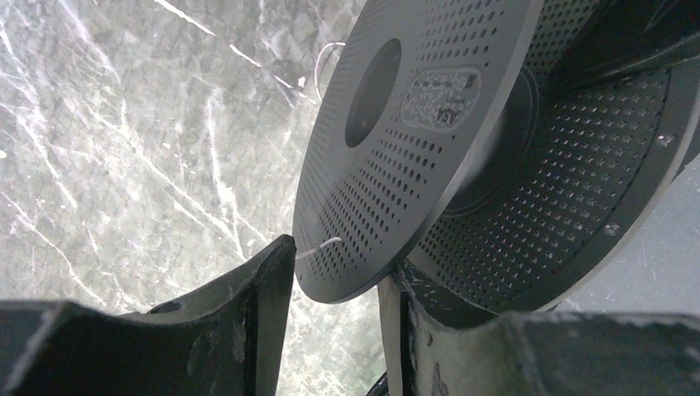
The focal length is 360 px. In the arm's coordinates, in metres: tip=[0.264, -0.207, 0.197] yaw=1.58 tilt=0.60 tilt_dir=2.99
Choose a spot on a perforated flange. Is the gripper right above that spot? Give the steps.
Perforated flange: pixel (387, 160)
Where the gripper would land: (334, 242)
Error right in the picture ≈ 0.018 m
Error up in the picture ≈ 0.037 m
Picture right, in the arm's axes = (cos(yaw), sin(yaw)) = (cos(1.58), sin(1.58)) = (-0.009, 1.000)
Picture up, in the arm's axes = (-sin(yaw), cos(yaw)) = (-1.000, -0.009)
Move = error right × picture right + error up × picture up = 0.018 × (-0.009, 1.000) + 0.037 × (-1.000, -0.009) = (-0.037, 0.018) m
Target = tip + move = (0.264, -0.207) + (-0.037, 0.018) = (0.227, -0.189) m
Length of the move = √((-0.037)² + 0.018²) = 0.041 m
Lined up (within 0.02 m)? 0.041 ≥ 0.02, so no
